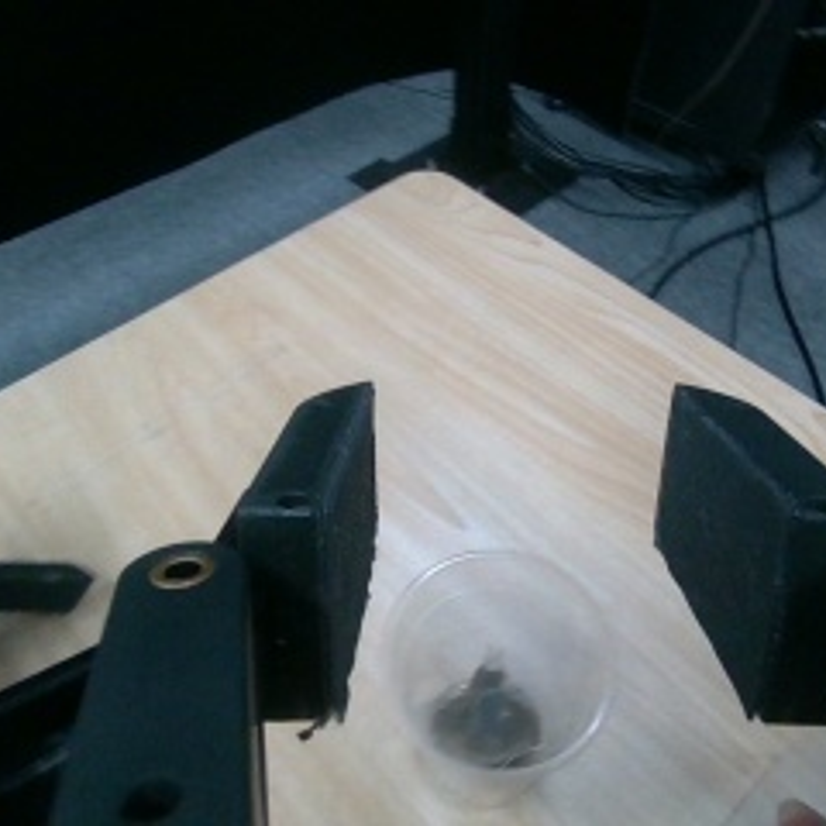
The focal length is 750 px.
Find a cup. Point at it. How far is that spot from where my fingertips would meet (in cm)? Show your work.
Where the fingertips would meet: at (505, 456), depth ≈ 11.2 cm
Cup: at (500, 672), depth ≈ 24.5 cm
Ahead = object depth − fingertip depth = 24.5 − 11.2 = 13.3 cm
Right of the fingertips ≈ 0.9 cm
Down from the fingertips ≈ 7.9 cm
Straight-line distance = √(ahead² + right² + down²) = √(13.3² + 0.9² + 7.9²) = 15.5 cm
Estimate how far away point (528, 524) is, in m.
0.360
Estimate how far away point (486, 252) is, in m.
0.486
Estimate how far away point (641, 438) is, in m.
0.394
